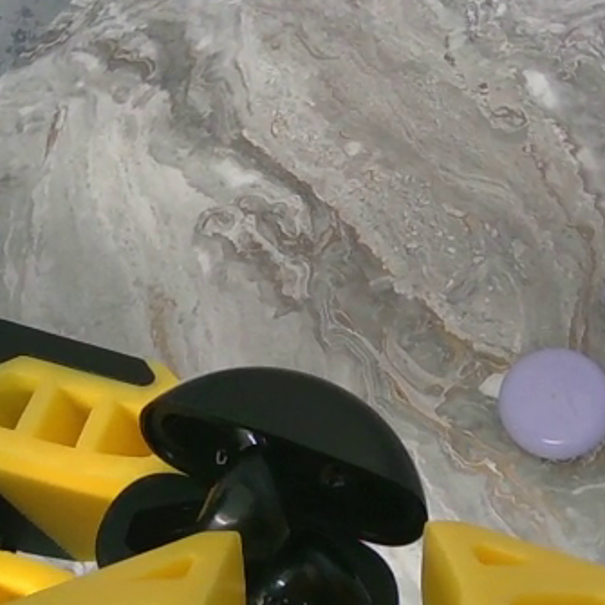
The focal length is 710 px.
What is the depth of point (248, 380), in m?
0.112
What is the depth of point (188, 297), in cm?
43.2
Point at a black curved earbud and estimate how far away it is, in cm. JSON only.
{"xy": [239, 511], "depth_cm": 9.9}
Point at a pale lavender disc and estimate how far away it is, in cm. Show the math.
Pixel: (557, 401)
Endpoints: (557, 349), (557, 459)
Size in the image = 459 - 349 = 110 px
True size: about 4.8 cm
Distance from the camera = focal length * true size / size in the image = 710 * 4.8 / 110 = 31.0 cm
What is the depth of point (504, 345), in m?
0.346
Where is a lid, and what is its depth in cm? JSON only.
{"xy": [286, 436], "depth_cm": 10.2}
